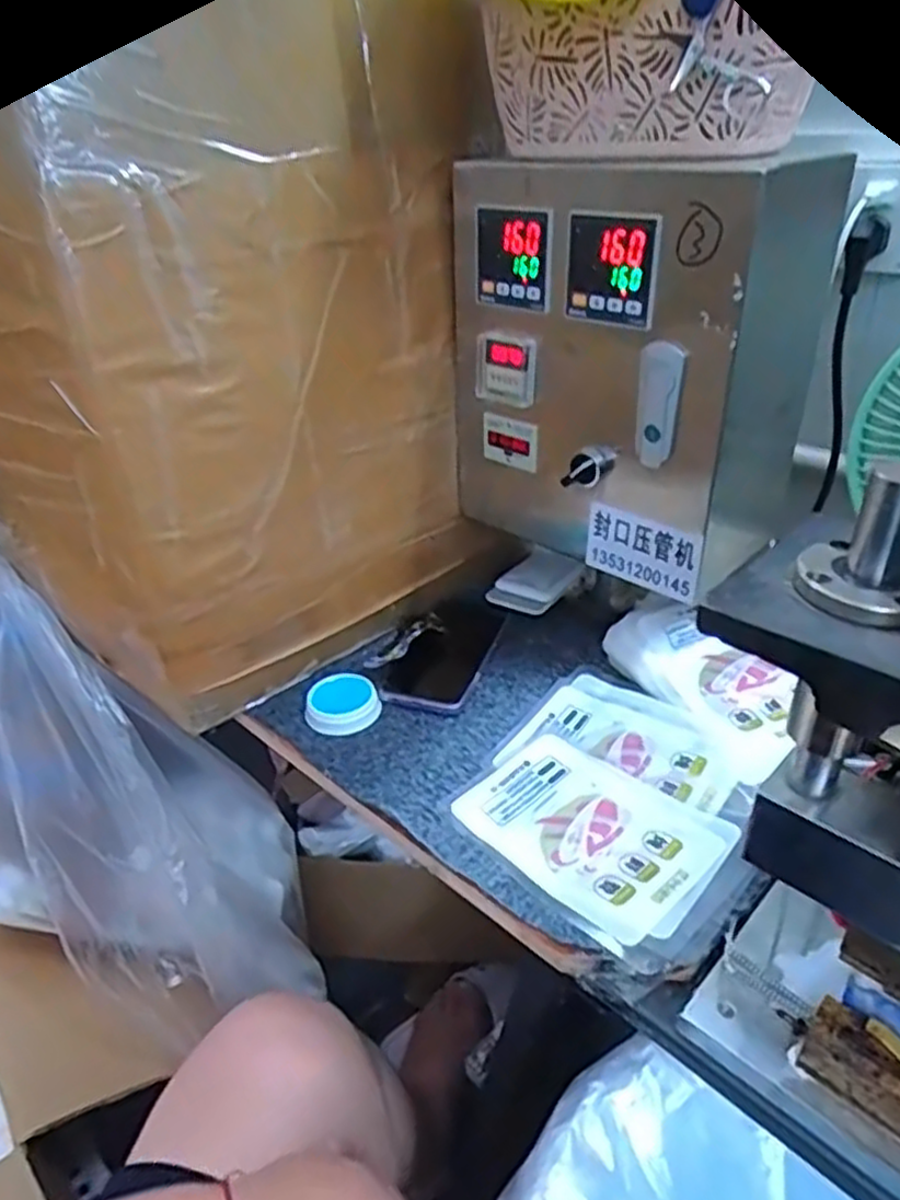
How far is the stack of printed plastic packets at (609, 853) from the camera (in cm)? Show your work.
Edge pixels: (497, 768), (690, 894)
Actual size ~ 16.2 cm
Size in pixels = sqrt((690 - 497)**2 + (894 - 768)**2) = 230 px
Focal length ~ 780 px
Depth = focal length * actual size / size in pixels = 780 * 16.2 / 230 = 54.9 cm
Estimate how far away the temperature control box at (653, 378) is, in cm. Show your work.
Edge pixels: (667, 164), (667, 598)
Actual size ~ 35.6 cm
Size in pixels = 598 - 164 = 434 px
Depth = focal length * actual size / size in pixels = 780 * 35.6 / 434 = 64.0 cm
